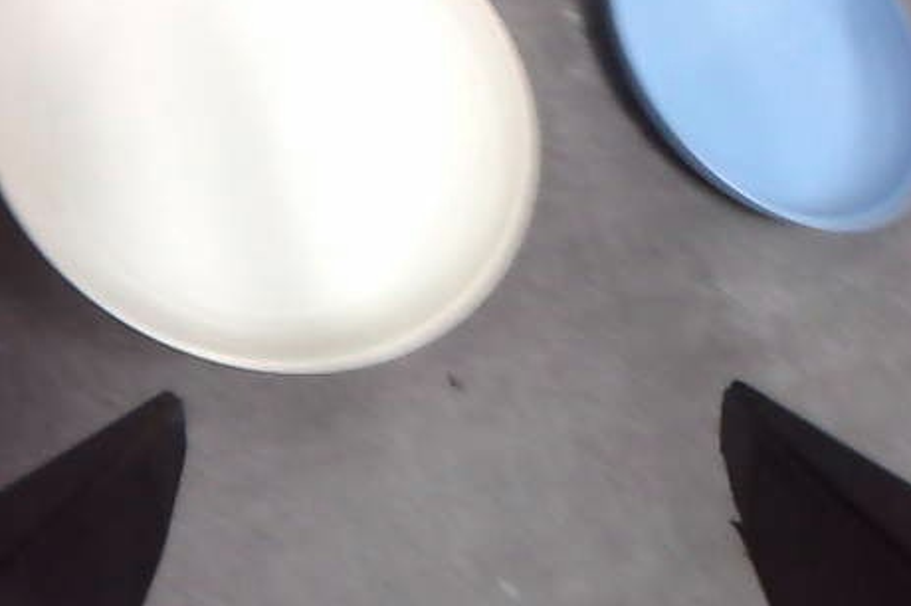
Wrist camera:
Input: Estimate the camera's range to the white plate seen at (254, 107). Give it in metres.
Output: Maybe 0.344 m.
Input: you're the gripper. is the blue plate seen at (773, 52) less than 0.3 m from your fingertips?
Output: no
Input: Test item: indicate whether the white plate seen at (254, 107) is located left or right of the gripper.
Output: Left, no doubt.
